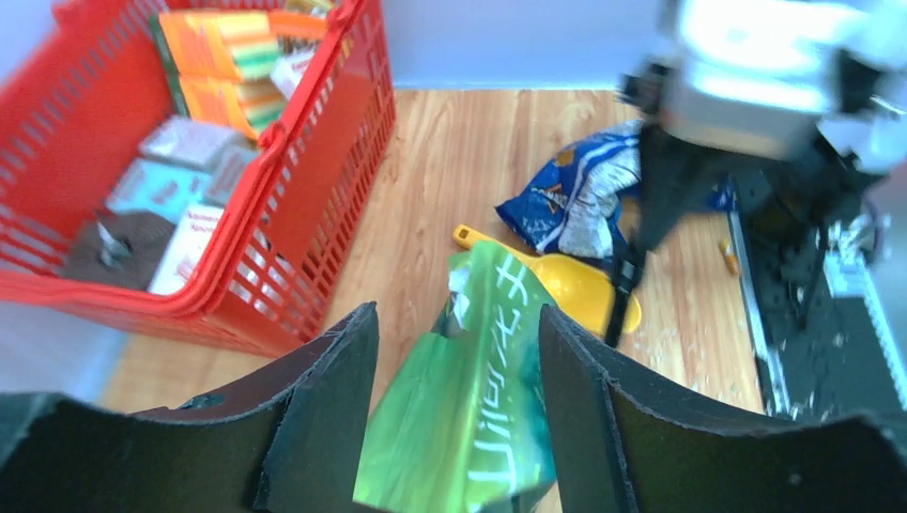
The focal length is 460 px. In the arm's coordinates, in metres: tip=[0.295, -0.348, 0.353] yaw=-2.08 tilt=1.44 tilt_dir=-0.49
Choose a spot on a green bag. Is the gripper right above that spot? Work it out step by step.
Green bag: pixel (471, 417)
Where the gripper would land: (500, 430)
Gap right in the image ≈ -0.016 m
Gap up in the image ≈ 0.002 m
Image right, in the arm's axes = (cos(yaw), sin(yaw)) = (cos(-2.08), sin(-2.08)) = (-0.487, -0.873)
Image up, in the arm's axes = (-sin(yaw), cos(yaw)) = (0.873, -0.487)
Move = gap right × image right + gap up × image up = -0.016 × (-0.487, -0.873) + 0.002 × (0.873, -0.487) = (0.010, 0.013) m
New position = tip + move = (0.295, -0.348) + (0.010, 0.013) = (0.305, -0.335) m
Length of the move = √(0.010² + 0.013²) = 0.016 m
Lined up (within 0.02 m)? 0.016 < 0.02, so yes
